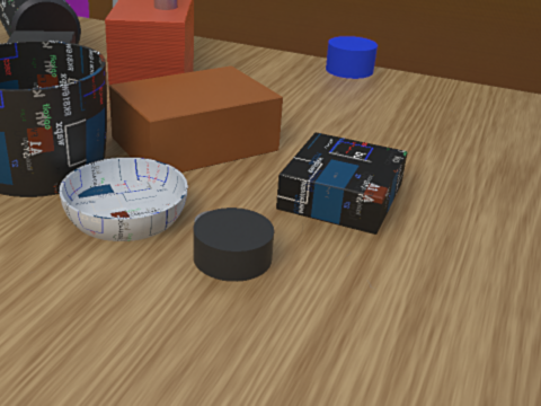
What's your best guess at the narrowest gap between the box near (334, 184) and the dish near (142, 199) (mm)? 56 millimeters.
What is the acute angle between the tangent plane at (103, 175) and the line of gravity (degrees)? 17°.
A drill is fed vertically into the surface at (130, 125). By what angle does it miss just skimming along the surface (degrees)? 0°.
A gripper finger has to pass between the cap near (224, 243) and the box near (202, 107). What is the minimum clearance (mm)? 82 millimeters.
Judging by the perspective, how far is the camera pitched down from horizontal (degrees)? 30°.
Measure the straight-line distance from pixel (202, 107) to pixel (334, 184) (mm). 111 millimeters.
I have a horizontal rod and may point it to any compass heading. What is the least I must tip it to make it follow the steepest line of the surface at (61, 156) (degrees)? 85°.
